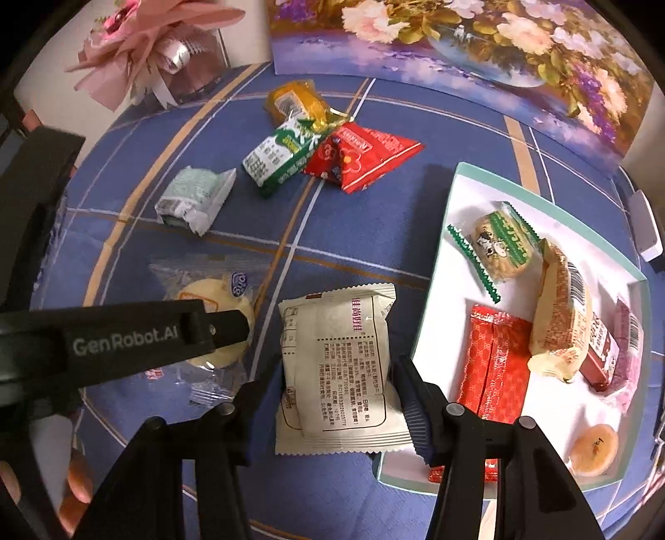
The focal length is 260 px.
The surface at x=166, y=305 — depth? 6.2 centimetres
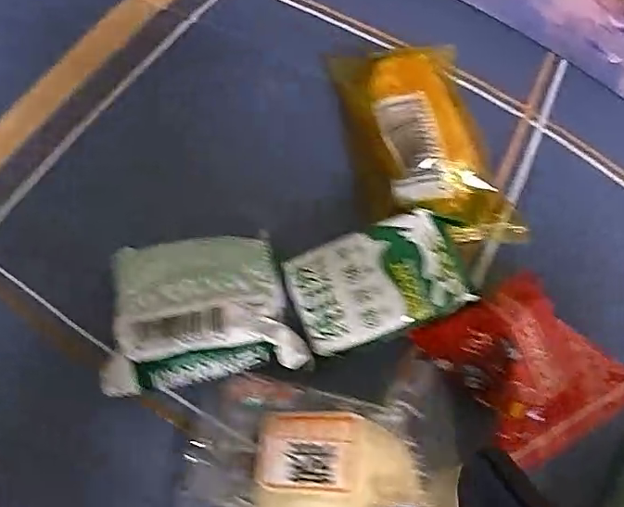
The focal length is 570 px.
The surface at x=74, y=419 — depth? 20.2 centimetres
